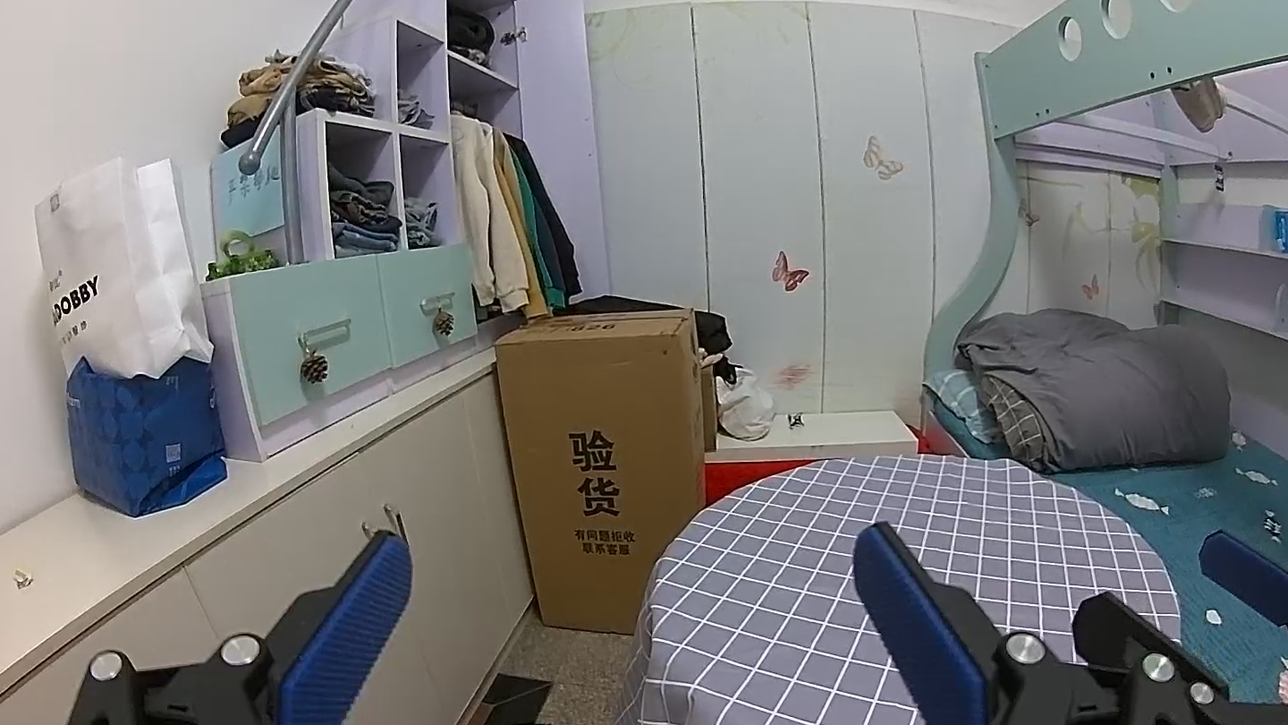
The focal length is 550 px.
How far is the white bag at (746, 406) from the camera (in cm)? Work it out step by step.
True size ≈ 23.0 cm
Opposite edges: (743, 368), (749, 440)
Apparent size = √((749 - 743)² + (440 - 368)²) = 72 px
Depth = focal length · true size / apparent size = 550 · 23.0 / 72 = 175.7 cm
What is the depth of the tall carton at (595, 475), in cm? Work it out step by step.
True size ≈ 46.9 cm
Opposite edges: (515, 485), (703, 463)
Apparent size = √((703 - 515)² + (485 - 463)²) = 189 px
Depth = focal length · true size / apparent size = 550 · 46.9 / 189 = 136.5 cm
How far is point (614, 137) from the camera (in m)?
1.770
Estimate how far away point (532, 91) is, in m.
1.694
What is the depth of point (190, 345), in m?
0.589
